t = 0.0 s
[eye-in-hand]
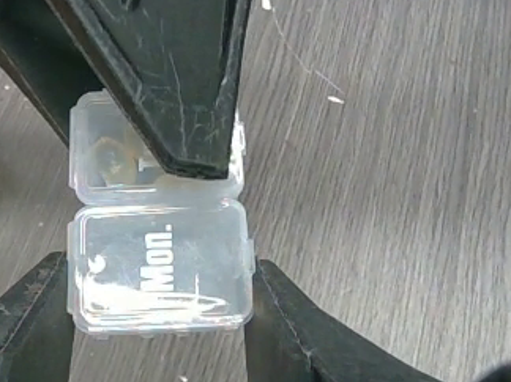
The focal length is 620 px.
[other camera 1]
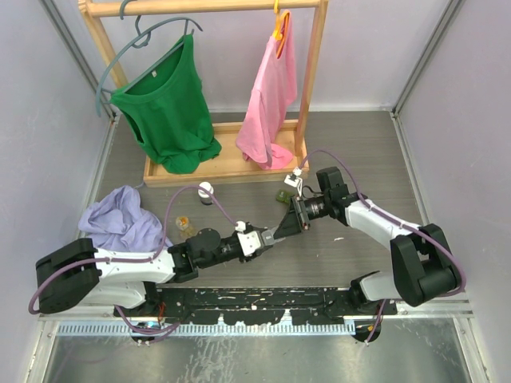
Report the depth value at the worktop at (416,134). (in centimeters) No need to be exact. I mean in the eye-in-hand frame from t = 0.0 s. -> 31 cm
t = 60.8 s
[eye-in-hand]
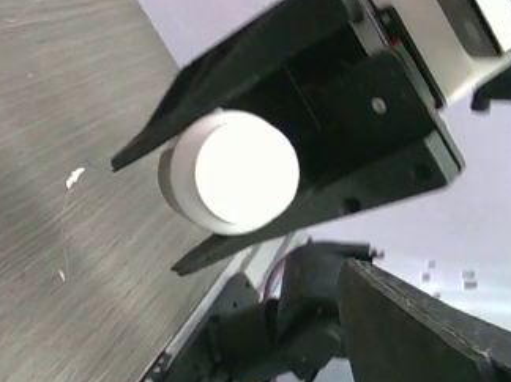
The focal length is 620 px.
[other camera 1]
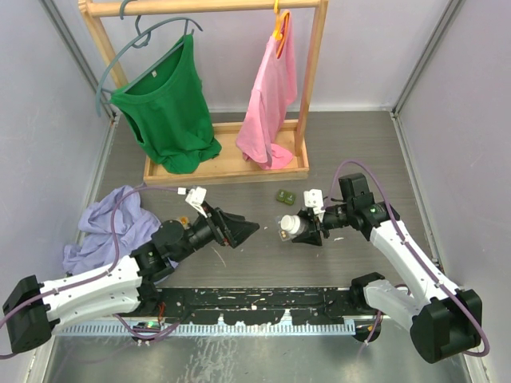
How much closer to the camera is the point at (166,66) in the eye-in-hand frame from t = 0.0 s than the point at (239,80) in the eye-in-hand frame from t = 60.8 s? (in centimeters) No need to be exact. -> 15 cm
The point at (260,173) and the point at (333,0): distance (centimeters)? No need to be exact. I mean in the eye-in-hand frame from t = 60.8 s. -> 7 cm
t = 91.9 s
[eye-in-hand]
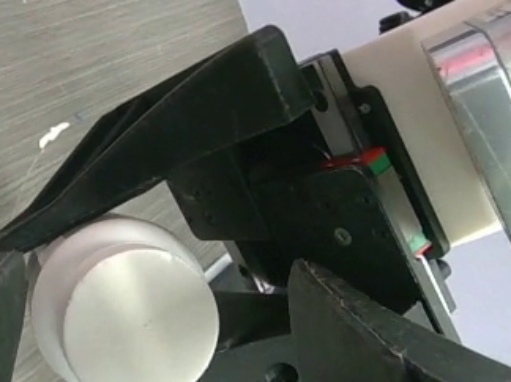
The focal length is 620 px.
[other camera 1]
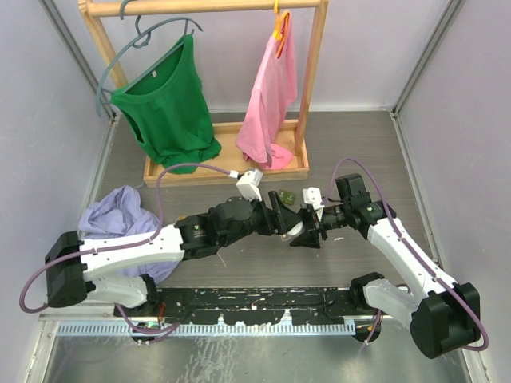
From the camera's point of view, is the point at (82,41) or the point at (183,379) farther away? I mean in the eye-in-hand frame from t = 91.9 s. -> the point at (82,41)
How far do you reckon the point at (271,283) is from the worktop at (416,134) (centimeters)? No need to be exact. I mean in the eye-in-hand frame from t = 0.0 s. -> 20 cm
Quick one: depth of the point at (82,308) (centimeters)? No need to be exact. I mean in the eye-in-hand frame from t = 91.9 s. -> 14 cm
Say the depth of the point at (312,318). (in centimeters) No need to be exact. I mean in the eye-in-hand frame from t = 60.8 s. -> 45 cm
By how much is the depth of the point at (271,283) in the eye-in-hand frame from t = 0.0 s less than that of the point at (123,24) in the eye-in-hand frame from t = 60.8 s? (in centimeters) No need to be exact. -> 53 cm
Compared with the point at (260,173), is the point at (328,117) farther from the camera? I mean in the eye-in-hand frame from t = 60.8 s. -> yep
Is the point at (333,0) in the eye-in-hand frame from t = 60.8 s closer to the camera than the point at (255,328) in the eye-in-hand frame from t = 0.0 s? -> nope
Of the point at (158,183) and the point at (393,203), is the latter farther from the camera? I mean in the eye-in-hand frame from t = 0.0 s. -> yep
